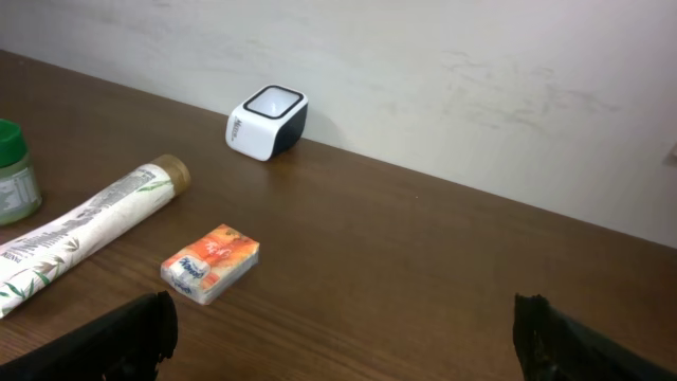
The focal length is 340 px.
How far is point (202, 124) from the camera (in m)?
0.612
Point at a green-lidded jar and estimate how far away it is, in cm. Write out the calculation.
Location: (19, 192)
Edges: (20, 129), (20, 218)
Apparent size = 218 - 129 = 89 px
True size ~ 8.5 cm
Distance = focal length * true size / apparent size = 340 * 8.5 / 89 = 32.5 cm
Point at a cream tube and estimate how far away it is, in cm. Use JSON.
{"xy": [48, 250], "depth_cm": 27.3}
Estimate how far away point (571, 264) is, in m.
0.452
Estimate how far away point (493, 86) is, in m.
0.519
